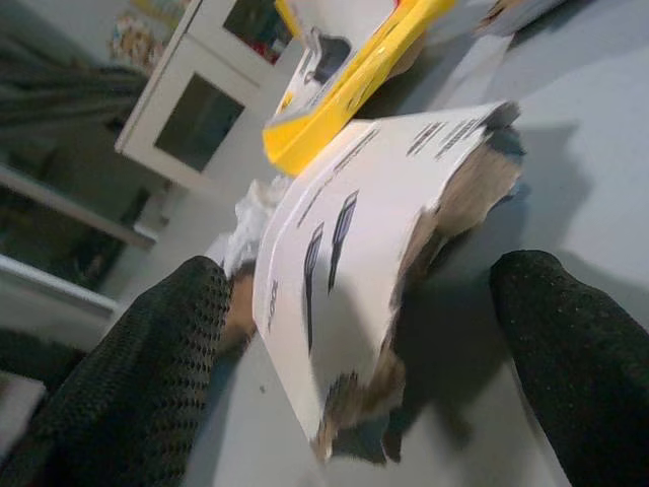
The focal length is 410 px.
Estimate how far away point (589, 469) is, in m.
0.063
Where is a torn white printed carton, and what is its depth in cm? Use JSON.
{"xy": [375, 255], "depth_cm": 8.9}
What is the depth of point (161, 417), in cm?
6.7
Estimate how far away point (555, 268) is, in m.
0.081
